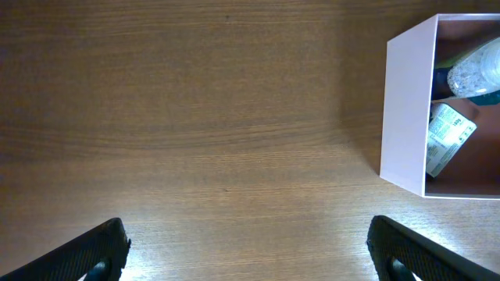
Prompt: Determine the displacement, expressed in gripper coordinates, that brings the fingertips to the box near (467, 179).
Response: Right 0.307 meters, then down 0.134 meters, then forward 0.226 meters

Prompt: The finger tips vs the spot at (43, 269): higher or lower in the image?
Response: Higher

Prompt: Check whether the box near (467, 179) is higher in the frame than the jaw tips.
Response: Yes

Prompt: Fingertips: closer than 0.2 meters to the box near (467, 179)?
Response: No

